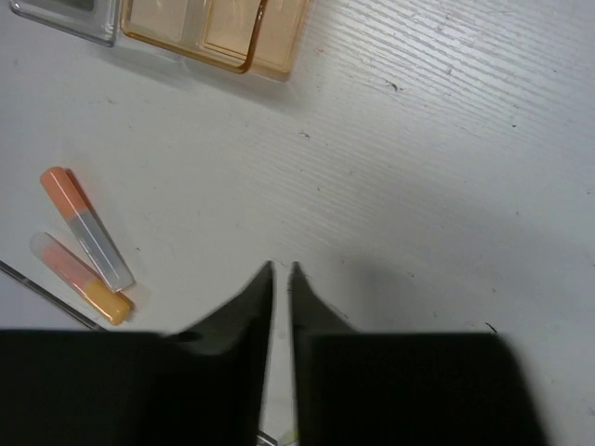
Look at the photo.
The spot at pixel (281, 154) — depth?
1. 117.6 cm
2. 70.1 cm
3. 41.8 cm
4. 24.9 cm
4

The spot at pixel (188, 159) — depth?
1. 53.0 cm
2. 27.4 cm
2

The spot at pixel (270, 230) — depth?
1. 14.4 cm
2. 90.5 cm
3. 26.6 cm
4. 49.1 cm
3

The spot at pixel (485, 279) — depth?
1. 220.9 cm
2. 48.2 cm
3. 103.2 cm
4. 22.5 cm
4

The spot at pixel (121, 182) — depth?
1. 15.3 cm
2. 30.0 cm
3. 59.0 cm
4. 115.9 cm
2

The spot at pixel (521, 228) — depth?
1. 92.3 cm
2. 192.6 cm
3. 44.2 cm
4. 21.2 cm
4

